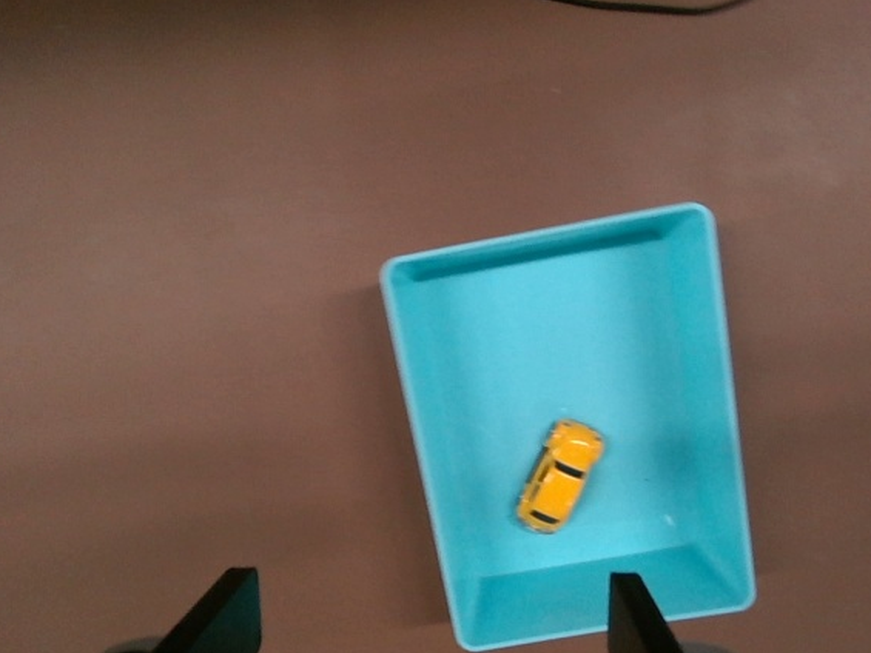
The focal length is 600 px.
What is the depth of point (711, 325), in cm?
45.3
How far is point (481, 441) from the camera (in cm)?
56.0
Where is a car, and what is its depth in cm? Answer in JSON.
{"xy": [572, 450], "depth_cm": 53.2}
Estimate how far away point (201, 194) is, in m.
0.53
